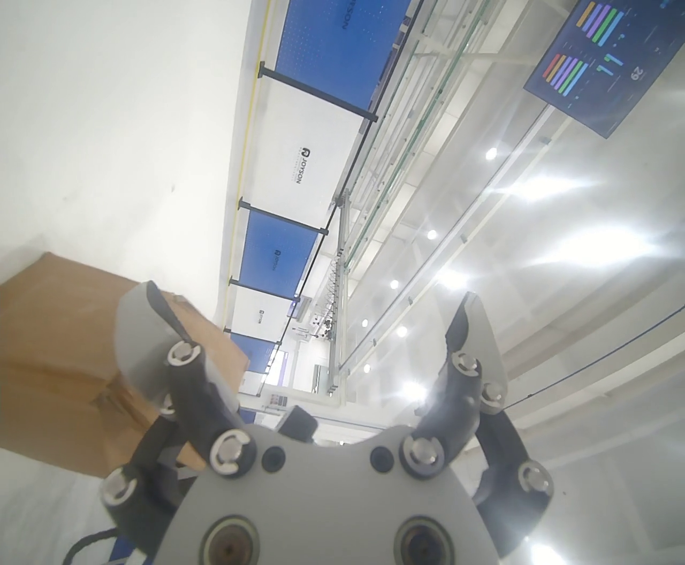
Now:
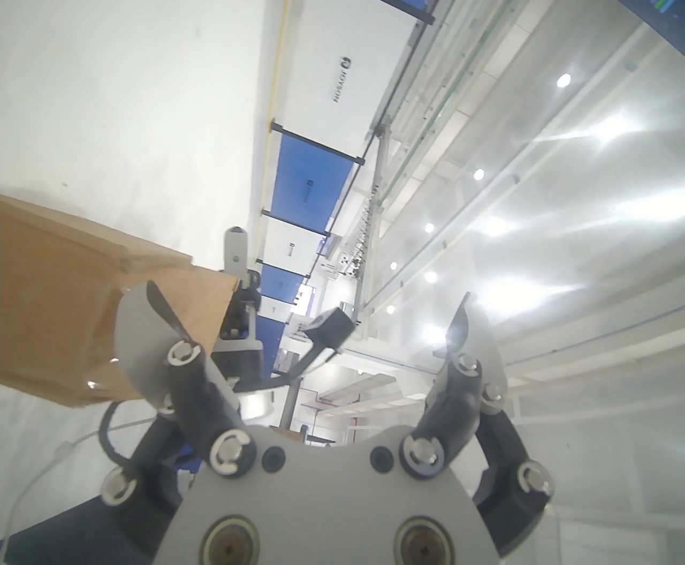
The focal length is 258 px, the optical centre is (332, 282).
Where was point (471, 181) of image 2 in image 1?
[426, 241]
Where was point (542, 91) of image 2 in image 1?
[475, 163]
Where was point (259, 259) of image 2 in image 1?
[227, 328]
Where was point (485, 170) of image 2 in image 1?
[436, 231]
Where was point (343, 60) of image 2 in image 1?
[303, 150]
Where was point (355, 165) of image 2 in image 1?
[320, 235]
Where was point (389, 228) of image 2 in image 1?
[357, 287]
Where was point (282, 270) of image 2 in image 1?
[252, 338]
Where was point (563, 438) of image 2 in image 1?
[557, 487]
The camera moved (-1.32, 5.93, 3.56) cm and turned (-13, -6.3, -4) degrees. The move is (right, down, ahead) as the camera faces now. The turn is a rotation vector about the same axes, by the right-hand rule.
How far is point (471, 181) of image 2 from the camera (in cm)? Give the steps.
Same point in image 1: (426, 241)
Lens distortion: small
Without the rotation = (426, 241) rotated by (13, 6.3, 4) degrees = (472, 183)
Disparity in y = 183 - 181 = 2 px, too small to triangulate
Depth by eye ≈ 466.6 cm
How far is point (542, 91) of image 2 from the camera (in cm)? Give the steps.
Same point in image 1: (475, 163)
Lens distortion: too large to triangulate
Depth by eye ≈ 349.5 cm
